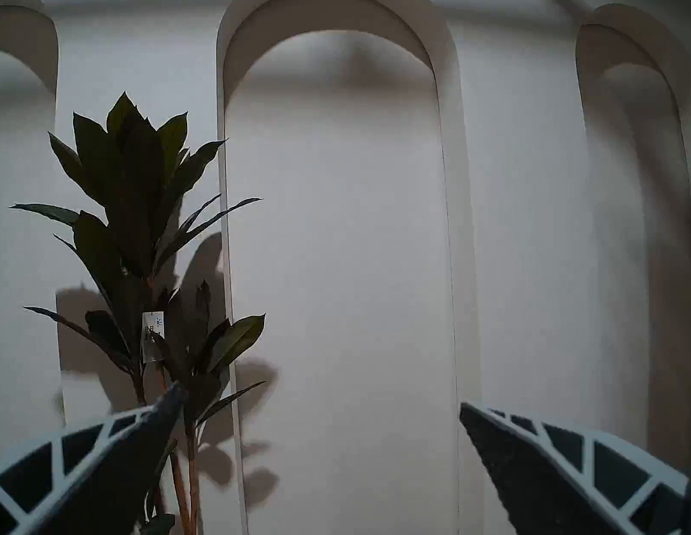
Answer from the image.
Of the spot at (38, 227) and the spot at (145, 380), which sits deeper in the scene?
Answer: spot at (38, 227)
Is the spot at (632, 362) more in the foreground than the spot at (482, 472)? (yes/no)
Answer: No
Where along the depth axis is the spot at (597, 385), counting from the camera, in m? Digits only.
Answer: 1.42
